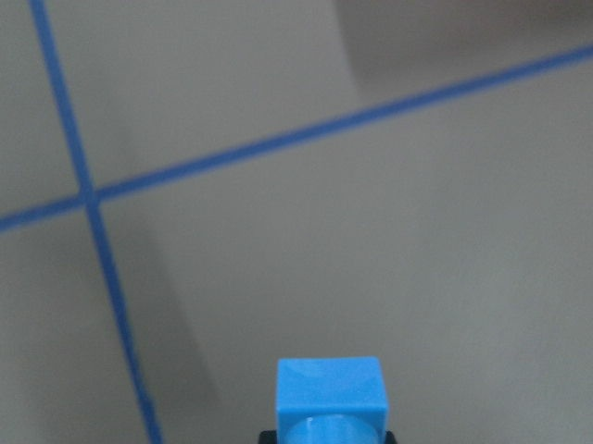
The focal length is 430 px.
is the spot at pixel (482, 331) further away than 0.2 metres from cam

Yes

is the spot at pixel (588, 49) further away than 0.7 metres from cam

No

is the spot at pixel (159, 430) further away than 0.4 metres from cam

No

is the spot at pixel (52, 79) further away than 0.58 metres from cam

No

